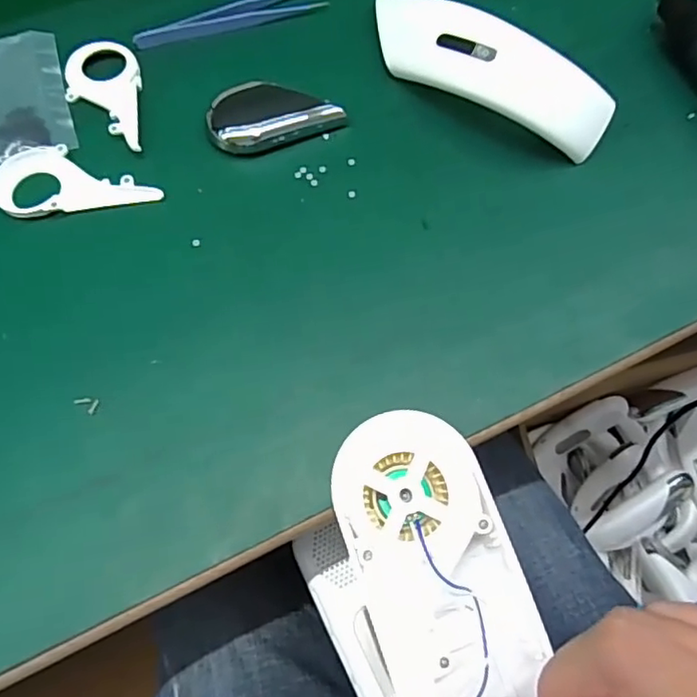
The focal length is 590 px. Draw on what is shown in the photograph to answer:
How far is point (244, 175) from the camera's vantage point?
0.356m

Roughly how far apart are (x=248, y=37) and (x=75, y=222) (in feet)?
0.577

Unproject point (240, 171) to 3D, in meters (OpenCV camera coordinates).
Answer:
(-0.065, -0.107, 0.356)

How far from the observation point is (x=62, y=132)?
0.362m

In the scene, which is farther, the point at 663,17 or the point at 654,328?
the point at 663,17

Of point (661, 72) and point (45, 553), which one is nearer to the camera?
point (45, 553)

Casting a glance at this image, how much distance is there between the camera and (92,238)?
1.107 ft

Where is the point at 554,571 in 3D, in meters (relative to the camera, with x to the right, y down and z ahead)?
(0.144, 0.155, 0.408)

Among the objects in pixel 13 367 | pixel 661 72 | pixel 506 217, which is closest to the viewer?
pixel 13 367

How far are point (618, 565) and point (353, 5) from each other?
819mm

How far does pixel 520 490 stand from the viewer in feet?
1.446

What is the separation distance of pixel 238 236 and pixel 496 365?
162mm

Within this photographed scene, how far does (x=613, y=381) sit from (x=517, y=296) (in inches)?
26.88

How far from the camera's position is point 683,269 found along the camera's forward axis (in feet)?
1.087

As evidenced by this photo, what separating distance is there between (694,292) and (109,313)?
322 mm

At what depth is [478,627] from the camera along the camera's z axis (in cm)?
20.2

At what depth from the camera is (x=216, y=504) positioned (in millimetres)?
282

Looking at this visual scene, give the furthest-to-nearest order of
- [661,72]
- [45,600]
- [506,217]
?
[661,72]
[506,217]
[45,600]

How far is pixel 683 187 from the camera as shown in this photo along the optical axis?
1.165 ft

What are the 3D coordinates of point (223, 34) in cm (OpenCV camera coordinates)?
(-8.5, -21.5, 40.2)

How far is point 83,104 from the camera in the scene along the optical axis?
37.3 cm

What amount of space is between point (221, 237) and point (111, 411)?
0.370ft

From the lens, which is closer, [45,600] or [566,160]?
[45,600]
